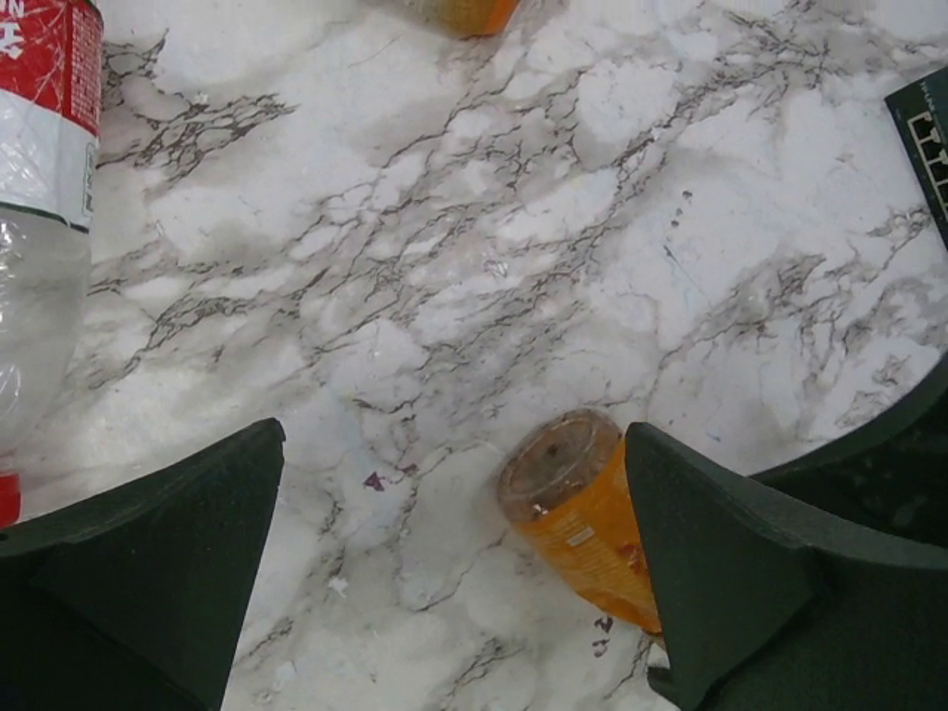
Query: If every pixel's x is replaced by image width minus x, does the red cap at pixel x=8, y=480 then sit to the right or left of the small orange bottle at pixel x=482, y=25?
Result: right
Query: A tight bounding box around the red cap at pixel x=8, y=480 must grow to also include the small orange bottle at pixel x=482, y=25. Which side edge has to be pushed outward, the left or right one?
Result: right
